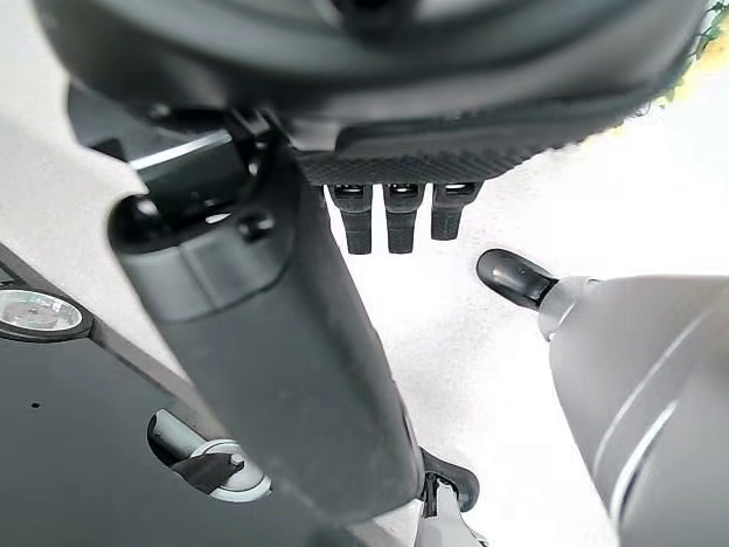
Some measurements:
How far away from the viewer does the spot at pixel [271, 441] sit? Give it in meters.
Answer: 0.068 m
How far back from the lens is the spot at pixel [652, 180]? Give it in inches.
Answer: 20.1 in
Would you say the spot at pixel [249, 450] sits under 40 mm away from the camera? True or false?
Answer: False
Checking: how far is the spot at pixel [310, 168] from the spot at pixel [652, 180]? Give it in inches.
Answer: 24.3 in
